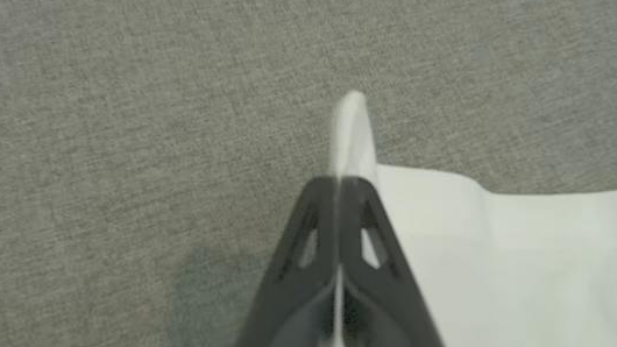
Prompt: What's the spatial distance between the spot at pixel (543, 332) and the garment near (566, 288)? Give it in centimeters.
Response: about 1.5 cm

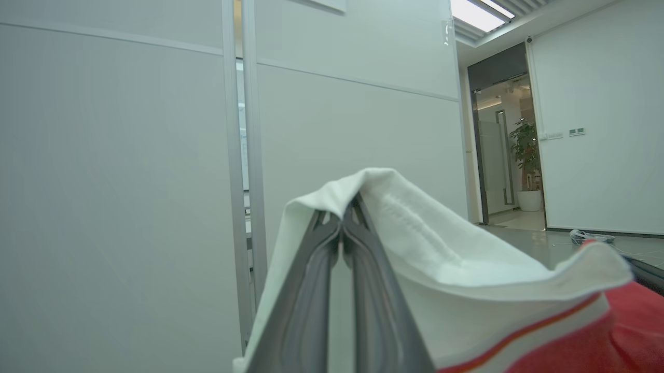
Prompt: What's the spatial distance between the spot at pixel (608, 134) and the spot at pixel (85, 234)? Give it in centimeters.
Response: about 404.8 cm

